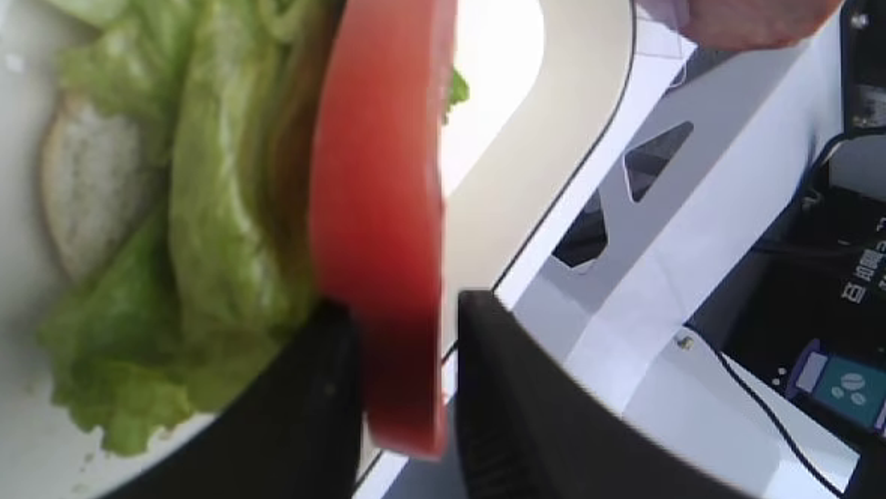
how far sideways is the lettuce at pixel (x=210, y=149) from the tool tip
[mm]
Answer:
28 mm to the left
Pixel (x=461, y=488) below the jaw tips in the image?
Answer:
yes
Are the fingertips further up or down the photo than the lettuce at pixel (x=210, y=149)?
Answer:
down
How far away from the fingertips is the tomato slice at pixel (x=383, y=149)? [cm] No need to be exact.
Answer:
about 4 cm
